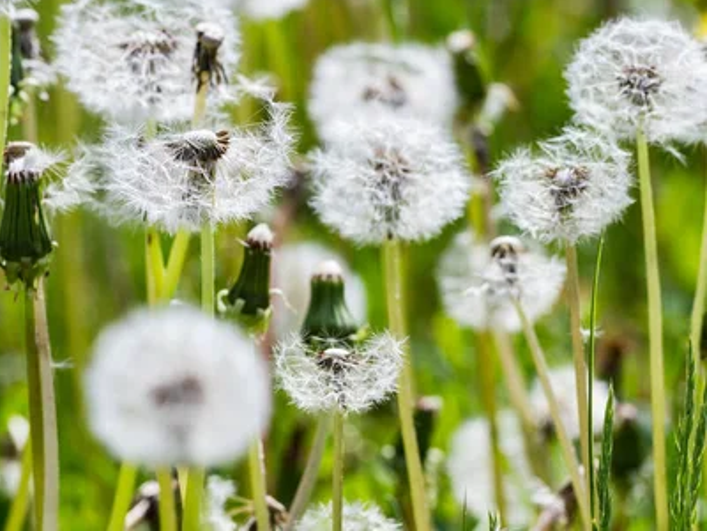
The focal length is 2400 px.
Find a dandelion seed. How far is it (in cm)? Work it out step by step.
Location: (177, 390)
Edge pixels: (85, 377), (269, 402)
Size in the image = sqrt((269 - 85)^2 + (402 - 377)^2) = 186 px
True size ≈ 3.9 cm
Depth = focal length * true size / size in the image = 2400 * 3.9 / 186 = 50.3 cm
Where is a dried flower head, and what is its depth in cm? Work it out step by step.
Location: (193, 172)
Edge pixels: (99, 186), (290, 158)
Size in the image = sqrt((290 - 99)^2 + (186 - 158)^2) = 193 px
True size ≈ 4.7 cm
Depth = focal length * true size / size in the image = 2400 * 4.7 / 193 = 58.4 cm
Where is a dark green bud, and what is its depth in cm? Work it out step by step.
Location: (23, 218)
Edge pixels: (20, 142), (27, 285)
Size in the image = sqrt((27 - 20)^2 + (285 - 142)^2) = 143 px
True size ≈ 3.4 cm
Depth = focal length * true size / size in the image = 2400 * 3.4 / 143 = 57.1 cm
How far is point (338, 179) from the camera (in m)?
0.630
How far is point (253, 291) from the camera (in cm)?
60.3
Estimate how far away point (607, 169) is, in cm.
58.8
